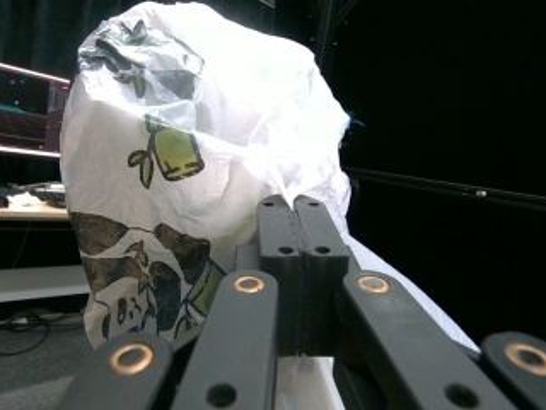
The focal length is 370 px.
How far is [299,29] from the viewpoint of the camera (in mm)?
1504

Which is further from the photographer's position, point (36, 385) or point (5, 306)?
point (5, 306)

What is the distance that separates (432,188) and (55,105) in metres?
1.51

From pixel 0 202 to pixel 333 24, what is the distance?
142.2 cm

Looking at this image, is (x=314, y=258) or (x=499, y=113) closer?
(x=314, y=258)

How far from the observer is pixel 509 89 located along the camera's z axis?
1072 millimetres

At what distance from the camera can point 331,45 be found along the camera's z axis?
1.55m

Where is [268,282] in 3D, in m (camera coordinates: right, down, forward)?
(-0.001, 0.015, 0.073)

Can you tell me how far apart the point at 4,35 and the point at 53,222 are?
856mm

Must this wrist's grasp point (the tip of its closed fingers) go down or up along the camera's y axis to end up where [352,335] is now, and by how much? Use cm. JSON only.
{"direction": "down", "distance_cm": 1.8}

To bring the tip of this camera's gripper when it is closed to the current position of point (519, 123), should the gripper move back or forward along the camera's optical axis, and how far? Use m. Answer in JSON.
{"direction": "forward", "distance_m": 0.937}

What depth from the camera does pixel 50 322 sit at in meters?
1.84

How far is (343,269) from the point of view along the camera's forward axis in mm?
82

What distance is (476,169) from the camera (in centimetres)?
113.1

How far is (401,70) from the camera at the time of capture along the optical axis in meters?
1.34

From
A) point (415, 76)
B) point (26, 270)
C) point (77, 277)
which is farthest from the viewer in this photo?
point (77, 277)

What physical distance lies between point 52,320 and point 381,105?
6.226 ft

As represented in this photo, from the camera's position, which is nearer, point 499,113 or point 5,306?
point 499,113

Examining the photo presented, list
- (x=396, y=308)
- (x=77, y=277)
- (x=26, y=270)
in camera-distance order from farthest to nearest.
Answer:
1. (x=77, y=277)
2. (x=26, y=270)
3. (x=396, y=308)

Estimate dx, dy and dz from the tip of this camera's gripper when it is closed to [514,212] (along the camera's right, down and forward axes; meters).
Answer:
(0.653, 0.014, 0.931)

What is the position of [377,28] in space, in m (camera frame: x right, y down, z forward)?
(0.395, -0.670, 1.421)

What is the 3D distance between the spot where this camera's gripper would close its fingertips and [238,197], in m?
0.02

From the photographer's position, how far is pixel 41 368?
149.4 centimetres

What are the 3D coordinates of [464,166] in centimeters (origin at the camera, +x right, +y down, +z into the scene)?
(58.1, -11.7, 115.7)

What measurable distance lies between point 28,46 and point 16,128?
437mm

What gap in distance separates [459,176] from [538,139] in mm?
217

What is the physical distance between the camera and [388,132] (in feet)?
4.52
